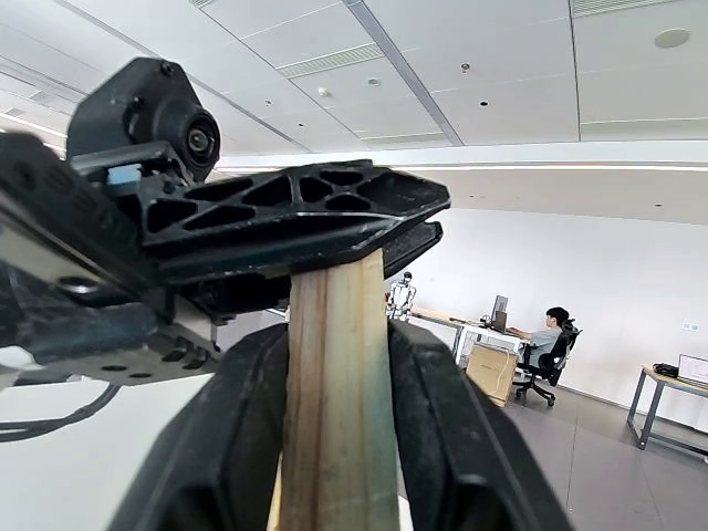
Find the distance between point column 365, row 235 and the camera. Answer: Roughly 8.7 cm.
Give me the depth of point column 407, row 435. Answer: Depth: 7.5 cm.
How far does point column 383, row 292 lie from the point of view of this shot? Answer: Somewhere near 8.9 cm.
